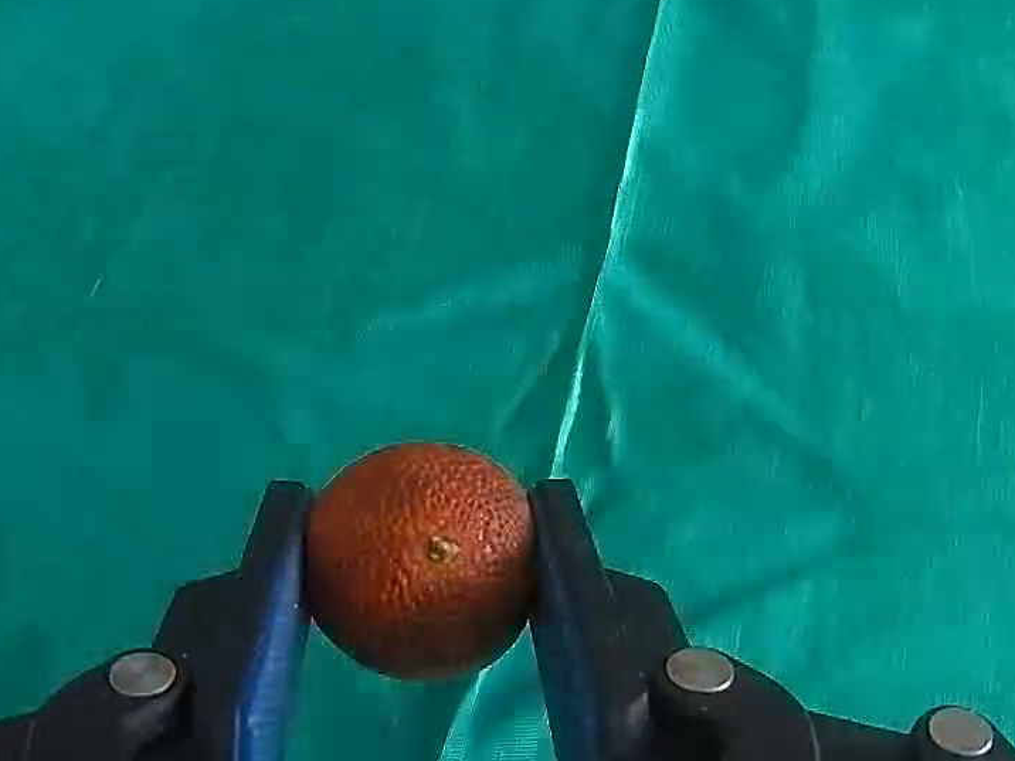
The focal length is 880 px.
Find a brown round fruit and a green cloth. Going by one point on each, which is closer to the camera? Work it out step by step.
Brown round fruit: pixel (420, 540), depth ≈ 9.8 cm
Green cloth: pixel (1011, 336), depth ≈ 15.5 cm
Comparison: 9.8 < 15.5
Answer: brown round fruit
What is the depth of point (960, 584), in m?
0.13
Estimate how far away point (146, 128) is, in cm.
23.1
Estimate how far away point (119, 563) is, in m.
0.16
